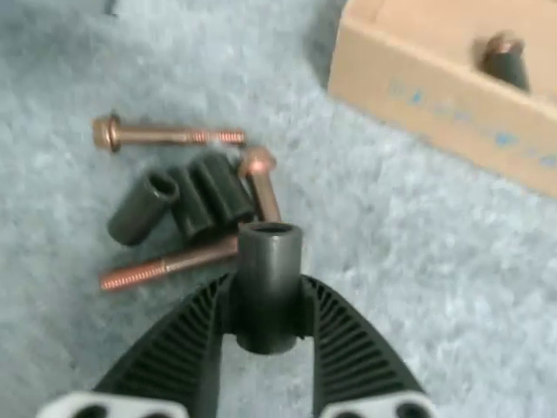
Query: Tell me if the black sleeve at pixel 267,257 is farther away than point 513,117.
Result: no
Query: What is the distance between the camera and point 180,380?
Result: Approximately 8.1 cm.
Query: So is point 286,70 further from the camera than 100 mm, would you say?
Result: yes
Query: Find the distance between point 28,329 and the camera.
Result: 16.8 cm or so.
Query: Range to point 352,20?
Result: The depth is 17.1 cm.
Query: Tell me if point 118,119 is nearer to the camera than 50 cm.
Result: yes
